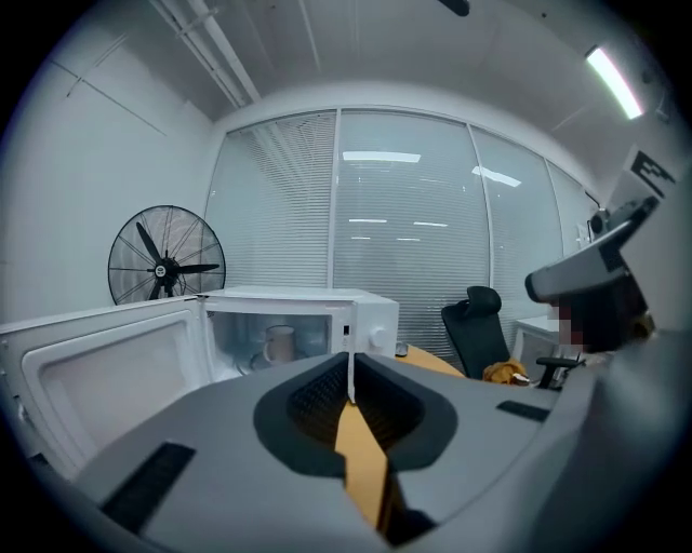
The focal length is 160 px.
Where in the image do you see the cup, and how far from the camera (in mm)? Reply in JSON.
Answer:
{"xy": [279, 342], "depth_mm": 387}

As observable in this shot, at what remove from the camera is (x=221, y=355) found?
0.335 meters

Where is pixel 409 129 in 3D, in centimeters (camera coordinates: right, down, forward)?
(46.2, -112.1, 94.8)

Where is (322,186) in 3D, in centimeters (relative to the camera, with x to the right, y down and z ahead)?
(-16.9, -59.3, 98.9)

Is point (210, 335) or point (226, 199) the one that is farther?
point (226, 199)

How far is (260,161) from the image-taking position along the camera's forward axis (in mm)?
1012

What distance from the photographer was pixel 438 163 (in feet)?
3.081

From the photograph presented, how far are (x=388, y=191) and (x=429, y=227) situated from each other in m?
0.346

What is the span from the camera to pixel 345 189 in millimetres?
976

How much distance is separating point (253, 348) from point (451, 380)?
59.2cm

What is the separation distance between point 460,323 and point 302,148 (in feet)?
5.001

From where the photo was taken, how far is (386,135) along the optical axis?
0.958m

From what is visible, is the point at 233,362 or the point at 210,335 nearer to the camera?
the point at 210,335

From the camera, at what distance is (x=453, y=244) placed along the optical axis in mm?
939

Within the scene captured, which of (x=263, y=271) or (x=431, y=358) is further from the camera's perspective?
(x=263, y=271)

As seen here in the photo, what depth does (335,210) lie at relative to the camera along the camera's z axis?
38.52 inches

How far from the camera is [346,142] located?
0.974 metres

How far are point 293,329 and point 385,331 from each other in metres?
0.256
